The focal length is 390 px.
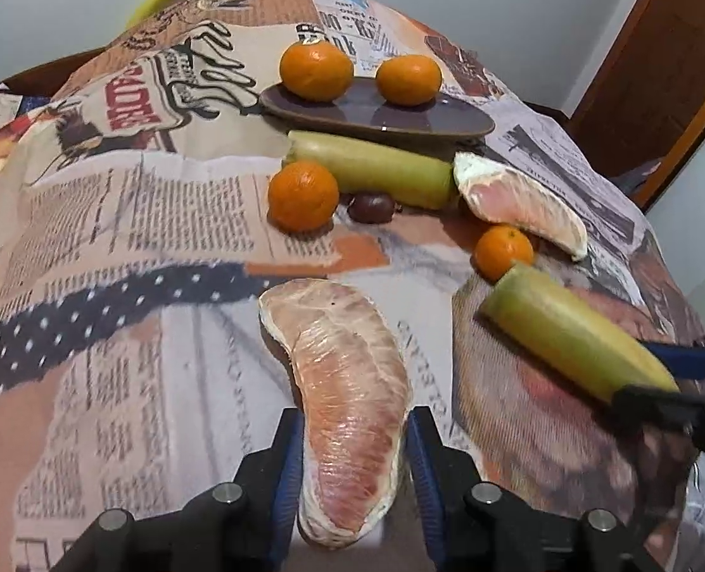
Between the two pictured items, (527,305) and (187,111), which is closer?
(527,305)

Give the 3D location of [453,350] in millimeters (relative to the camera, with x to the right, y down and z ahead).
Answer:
(45, 29, 168)

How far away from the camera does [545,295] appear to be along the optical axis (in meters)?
0.163

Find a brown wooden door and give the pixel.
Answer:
(700, 40)

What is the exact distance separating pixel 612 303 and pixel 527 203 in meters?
0.088

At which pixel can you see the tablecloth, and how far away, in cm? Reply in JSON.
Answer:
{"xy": [104, 292], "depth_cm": 14.1}

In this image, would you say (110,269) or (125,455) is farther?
(110,269)

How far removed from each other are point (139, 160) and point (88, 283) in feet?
0.306

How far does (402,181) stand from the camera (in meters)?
0.222

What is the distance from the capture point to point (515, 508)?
2.58 inches

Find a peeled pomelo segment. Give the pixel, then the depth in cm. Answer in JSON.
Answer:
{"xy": [342, 393], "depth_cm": 11.8}

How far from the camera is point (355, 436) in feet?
0.357

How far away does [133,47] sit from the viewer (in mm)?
425

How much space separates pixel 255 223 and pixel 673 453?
263 mm

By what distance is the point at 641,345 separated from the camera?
147 millimetres

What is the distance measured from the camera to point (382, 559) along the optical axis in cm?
10.3

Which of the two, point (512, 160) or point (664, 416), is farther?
point (512, 160)

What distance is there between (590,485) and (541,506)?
0.099 ft

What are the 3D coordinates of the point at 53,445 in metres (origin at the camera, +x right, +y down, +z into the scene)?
(-0.112, 0.055, 0.103)

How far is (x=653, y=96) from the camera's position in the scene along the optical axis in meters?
1.401
